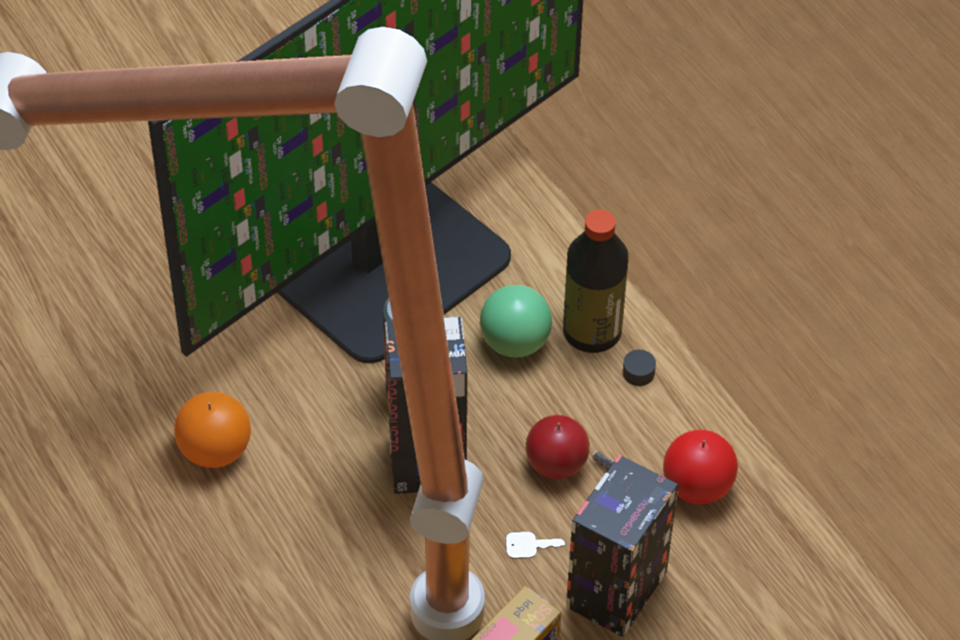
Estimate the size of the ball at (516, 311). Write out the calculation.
Actual span ≈ 7.2 cm
Opposite edges: (516, 285), (516, 356)
Span in pixels = 356 − 285 = 71 px
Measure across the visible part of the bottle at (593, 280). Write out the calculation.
Actual span ≈ 5.9 cm
Opposite edges: (566, 278), (625, 283)
Span in pixels = √((625 − 566)² + (283 − 278)²) = 59 px
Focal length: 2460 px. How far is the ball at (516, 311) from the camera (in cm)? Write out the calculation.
Distance from the camera = focal length × actual span / span in pixels = 2460 × 7.2 / 71 = 249.5 cm
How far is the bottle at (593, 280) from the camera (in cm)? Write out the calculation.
Distance from the camera = focal length × actual span / span in pixels = 2460 × 5.9 / 59 = 246.0 cm
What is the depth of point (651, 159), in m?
3.74
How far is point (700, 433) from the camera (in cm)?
240.5
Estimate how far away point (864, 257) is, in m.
3.63
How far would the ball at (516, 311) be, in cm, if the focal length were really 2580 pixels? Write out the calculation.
Distance from the camera = focal length × actual span / span in pixels = 2580 × 7.2 / 71 = 261.6 cm
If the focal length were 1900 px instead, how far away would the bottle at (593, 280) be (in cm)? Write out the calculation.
Distance from the camera = focal length × actual span / span in pixels = 1900 × 5.9 / 59 = 190.0 cm
